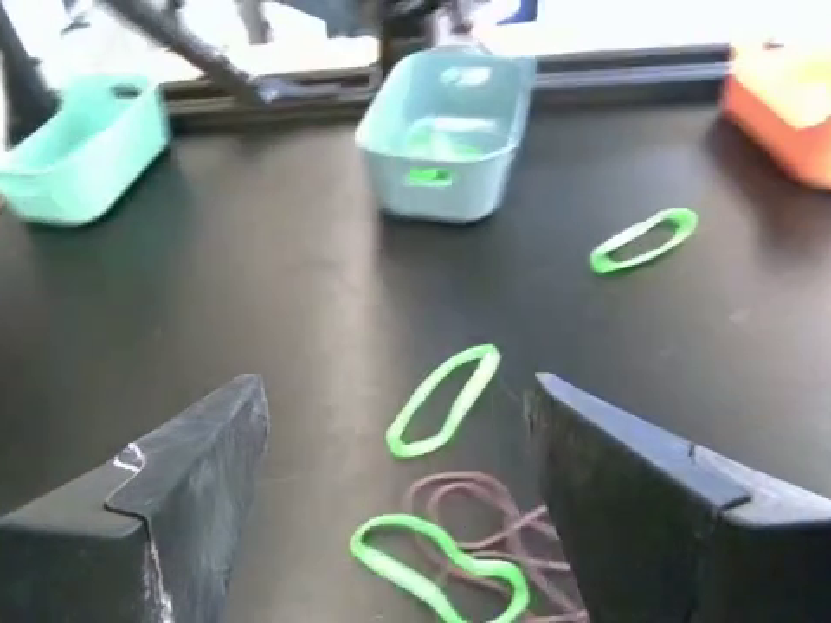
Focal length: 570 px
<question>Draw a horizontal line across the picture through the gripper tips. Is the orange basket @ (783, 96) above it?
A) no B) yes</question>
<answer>B) yes</answer>
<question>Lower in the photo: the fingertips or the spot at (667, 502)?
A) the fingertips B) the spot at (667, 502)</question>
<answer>B) the spot at (667, 502)</answer>
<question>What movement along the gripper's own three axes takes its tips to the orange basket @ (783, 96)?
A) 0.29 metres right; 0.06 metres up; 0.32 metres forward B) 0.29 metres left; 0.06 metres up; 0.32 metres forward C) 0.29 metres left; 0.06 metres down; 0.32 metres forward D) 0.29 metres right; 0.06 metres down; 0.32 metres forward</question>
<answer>A) 0.29 metres right; 0.06 metres up; 0.32 metres forward</answer>
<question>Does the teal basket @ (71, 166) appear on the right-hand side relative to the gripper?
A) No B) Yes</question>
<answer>A) No</answer>
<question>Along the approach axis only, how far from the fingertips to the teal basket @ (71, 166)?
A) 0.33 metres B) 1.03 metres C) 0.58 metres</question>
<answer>A) 0.33 metres</answer>
